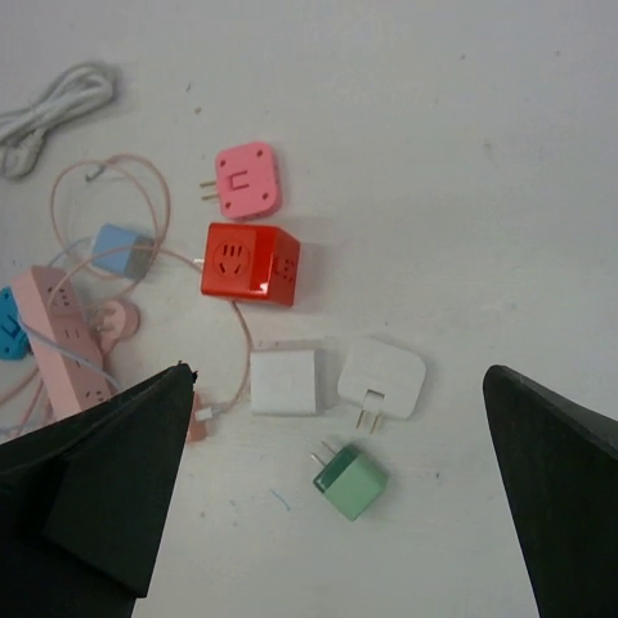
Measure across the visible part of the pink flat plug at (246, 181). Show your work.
True size ≈ 6.0 cm
Edges: (216, 188), (279, 175)
Size in pixels = √((279 - 216)² + (188 - 175)²) = 64 px
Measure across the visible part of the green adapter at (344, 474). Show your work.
True size ≈ 4.4 cm
Edges: (324, 496), (364, 455)
Size in pixels = √((364 - 324)² + (496 - 455)²) = 57 px
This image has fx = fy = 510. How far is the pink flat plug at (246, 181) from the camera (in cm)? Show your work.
Distance = focal length · true size / size in pixels = 510 · 6.0 / 64 = 47.8 cm
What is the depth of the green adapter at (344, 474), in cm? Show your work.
Distance = focal length · true size / size in pixels = 510 · 4.4 / 57 = 39.4 cm
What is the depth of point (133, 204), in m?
0.49
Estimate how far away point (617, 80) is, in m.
0.40
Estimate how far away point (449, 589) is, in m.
0.39
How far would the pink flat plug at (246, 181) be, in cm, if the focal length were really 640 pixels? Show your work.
Distance = focal length · true size / size in pixels = 640 · 6.0 / 64 = 60.0 cm
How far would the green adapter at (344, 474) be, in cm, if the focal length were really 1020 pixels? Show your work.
Distance = focal length · true size / size in pixels = 1020 · 4.4 / 57 = 78.7 cm
